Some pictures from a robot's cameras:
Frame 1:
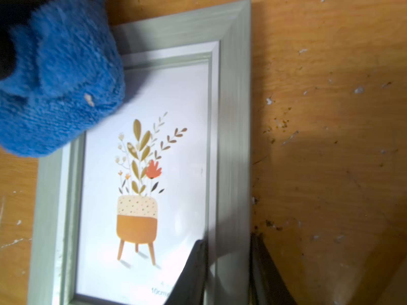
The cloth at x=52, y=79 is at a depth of 8.5 centimetres.
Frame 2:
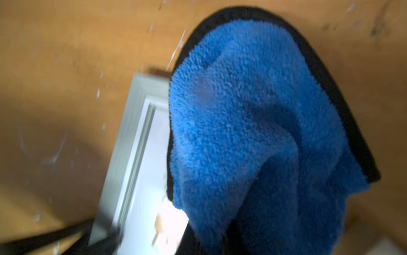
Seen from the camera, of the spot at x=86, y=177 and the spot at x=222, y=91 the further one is the spot at x=86, y=177.
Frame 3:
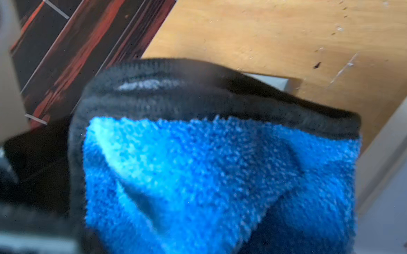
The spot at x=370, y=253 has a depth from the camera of 20.0 centimetres.
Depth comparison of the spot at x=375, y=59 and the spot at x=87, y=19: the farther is the spot at x=87, y=19.
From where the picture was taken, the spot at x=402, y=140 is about 21.8 centimetres away.
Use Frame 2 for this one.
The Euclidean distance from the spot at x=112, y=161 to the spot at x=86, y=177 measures 5.8 centimetres.
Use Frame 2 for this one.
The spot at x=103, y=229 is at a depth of 13.3 centimetres.
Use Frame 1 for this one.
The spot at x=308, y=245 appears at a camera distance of 8.6 centimetres.
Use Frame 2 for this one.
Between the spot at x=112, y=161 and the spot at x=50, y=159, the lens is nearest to the spot at x=112, y=161.
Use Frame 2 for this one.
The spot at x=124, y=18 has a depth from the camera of 16.8 centimetres.
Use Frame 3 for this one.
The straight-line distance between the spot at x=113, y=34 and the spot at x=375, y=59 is 52.9 centimetres.
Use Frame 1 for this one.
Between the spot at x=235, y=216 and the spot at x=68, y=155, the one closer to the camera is the spot at x=235, y=216.
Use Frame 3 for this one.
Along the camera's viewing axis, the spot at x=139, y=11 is 58.2 centimetres out.
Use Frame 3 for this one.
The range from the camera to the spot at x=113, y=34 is 56.4 centimetres.
